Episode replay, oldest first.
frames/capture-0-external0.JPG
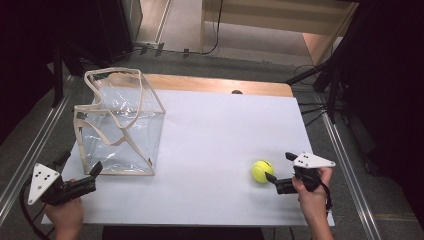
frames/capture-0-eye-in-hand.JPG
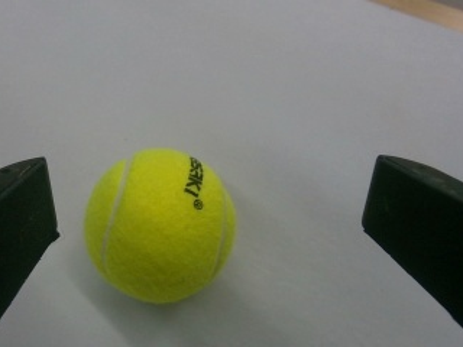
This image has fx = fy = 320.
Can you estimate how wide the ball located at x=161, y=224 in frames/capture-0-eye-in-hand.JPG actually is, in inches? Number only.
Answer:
2.4
